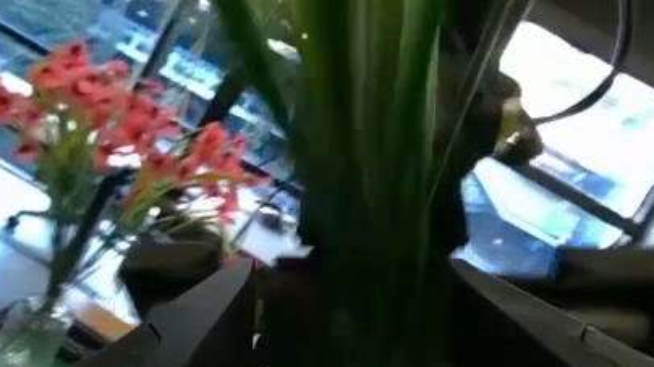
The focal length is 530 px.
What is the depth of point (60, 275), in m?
0.555
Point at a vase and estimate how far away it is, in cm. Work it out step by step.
Pixel: (28, 341)
Opposite edges: (1, 327), (55, 354)
Size in pixels = √((55 − 1)² + (354 − 327)²) = 60 px
Actual size ≈ 6.4 cm
Distance = focal length × actual size / size in pixels = 530 × 6.4 / 60 = 56.5 cm
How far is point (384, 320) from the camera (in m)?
0.098
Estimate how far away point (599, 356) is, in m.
0.065
